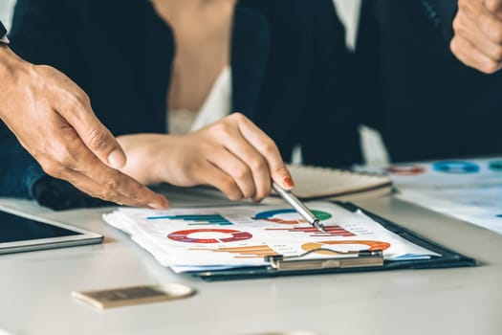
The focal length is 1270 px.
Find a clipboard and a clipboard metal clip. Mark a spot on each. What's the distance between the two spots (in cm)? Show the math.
Clipboard: at (344, 261), depth ≈ 96.3 cm
Clipboard metal clip: at (326, 262), depth ≈ 95.7 cm
Gap across the image ≈ 1.4 cm
Depth gap = 96.3 - 95.7 = 0.6 cm
Total distance = sqrt(gap across the image^2 + depth gap^2) = sqrt(1.4^2 + 0.6^2) = 1.5 cm
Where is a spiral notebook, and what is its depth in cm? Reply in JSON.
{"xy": [338, 183], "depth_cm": 134.1}
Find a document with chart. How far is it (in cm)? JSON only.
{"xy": [253, 234], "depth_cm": 105.5}
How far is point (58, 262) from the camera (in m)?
0.99
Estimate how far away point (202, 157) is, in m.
1.19
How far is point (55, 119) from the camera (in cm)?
107.5
